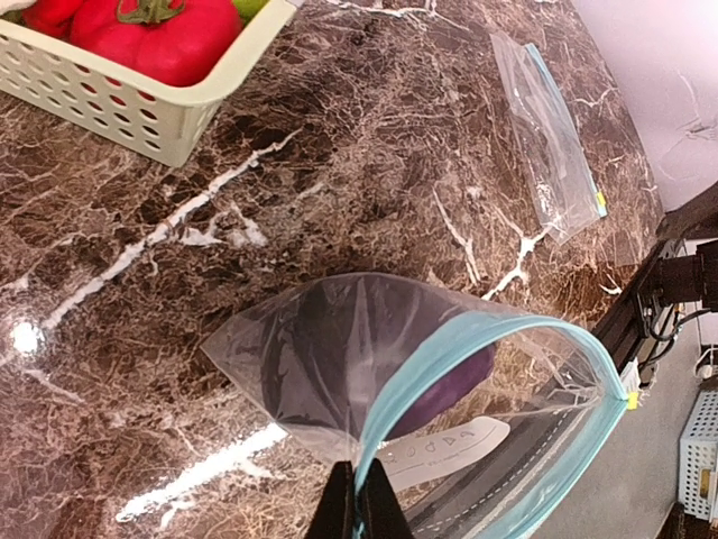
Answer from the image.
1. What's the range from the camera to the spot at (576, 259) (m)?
0.320
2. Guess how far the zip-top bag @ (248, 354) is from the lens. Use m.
0.184
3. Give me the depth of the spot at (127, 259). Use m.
0.165
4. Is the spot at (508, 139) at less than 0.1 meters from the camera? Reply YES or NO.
NO
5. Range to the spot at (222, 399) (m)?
0.177
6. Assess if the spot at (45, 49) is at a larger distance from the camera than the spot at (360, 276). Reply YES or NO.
NO
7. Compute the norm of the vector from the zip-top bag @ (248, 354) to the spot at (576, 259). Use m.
0.301
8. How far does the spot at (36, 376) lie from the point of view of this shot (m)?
0.137
